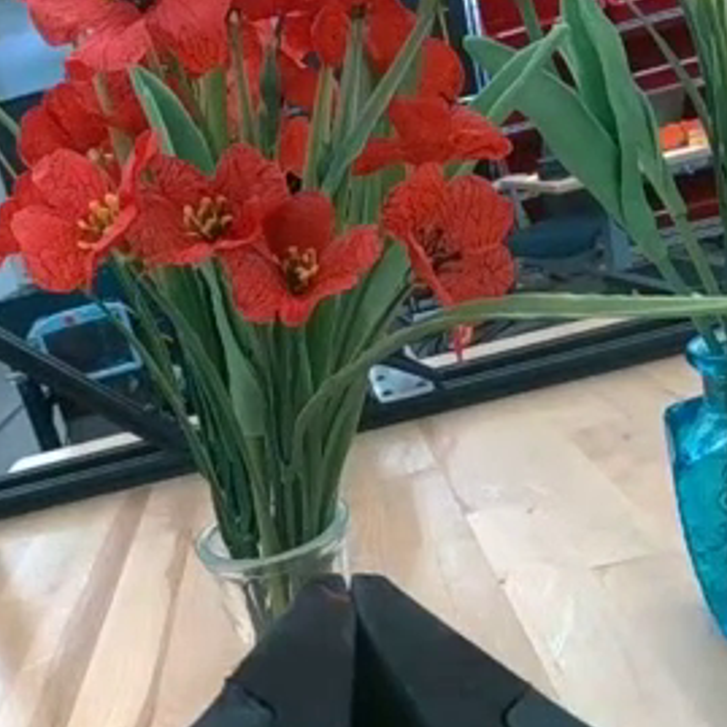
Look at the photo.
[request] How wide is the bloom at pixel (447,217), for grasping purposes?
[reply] approximately 2.1 cm
